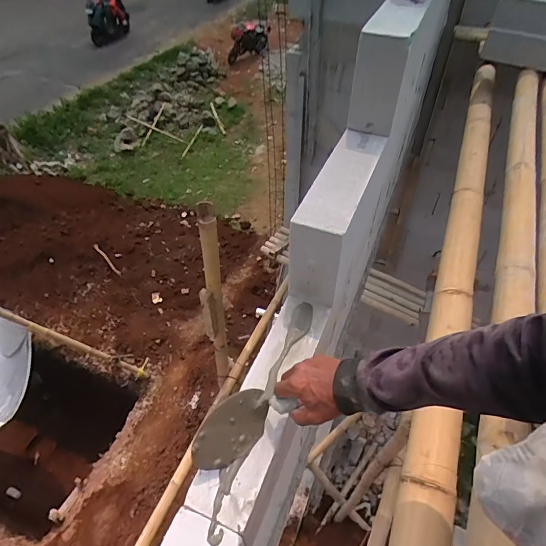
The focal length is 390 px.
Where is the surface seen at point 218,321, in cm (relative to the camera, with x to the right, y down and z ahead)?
(-29.1, 25.9, 207.9)

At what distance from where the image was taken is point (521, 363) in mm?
368

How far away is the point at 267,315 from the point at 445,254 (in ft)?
6.601

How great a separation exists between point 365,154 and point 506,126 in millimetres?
1675

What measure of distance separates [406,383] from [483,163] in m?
0.966

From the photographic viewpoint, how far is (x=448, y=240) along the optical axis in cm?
105.6

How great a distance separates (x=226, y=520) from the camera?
0.551m

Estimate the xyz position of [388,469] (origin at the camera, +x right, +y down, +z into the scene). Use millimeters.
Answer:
(622, 1053, 2106)

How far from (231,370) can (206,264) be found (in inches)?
36.76

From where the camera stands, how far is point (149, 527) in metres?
1.925

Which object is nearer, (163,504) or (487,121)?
(487,121)

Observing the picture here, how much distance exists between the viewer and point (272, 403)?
0.590 metres

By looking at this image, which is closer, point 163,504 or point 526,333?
point 526,333

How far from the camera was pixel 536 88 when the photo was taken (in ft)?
4.407

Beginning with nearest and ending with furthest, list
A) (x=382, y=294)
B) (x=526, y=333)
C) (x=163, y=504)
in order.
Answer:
(x=526, y=333)
(x=163, y=504)
(x=382, y=294)

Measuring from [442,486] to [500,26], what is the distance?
1493 mm

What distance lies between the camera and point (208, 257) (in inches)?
70.94

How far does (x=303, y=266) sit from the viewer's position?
747 millimetres

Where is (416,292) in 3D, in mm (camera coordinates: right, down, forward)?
(1024, 140, 2790)

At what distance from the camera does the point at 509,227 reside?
2.945 feet

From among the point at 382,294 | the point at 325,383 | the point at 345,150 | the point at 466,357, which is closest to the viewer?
the point at 466,357

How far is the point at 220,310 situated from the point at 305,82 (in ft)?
5.527
